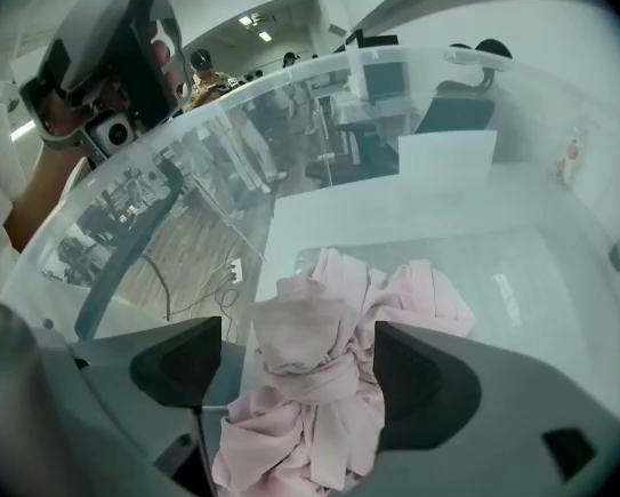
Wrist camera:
1. From the camera's point of view, how much farther is the spot at pixel (x=372, y=237) than the spot at pixel (x=190, y=373), in inches?
About 11.0 inches
2. Determine the distance from the spot at pixel (x=284, y=254) to the spot at pixel (x=190, y=373). Measure in inches.
About 12.7 inches
3. Looking at this photo, is the spot at pixel (x=435, y=247) or the spot at pixel (x=284, y=254) farther from where the picture was taken?
The spot at pixel (x=284, y=254)
4. For my depth test, please say which of the spot at pixel (x=385, y=223) and the spot at pixel (x=199, y=99) is the farther object.
The spot at pixel (x=199, y=99)
5. What's the depth of the spot at pixel (x=210, y=95) in this frame, in inches?
About 41.2 inches
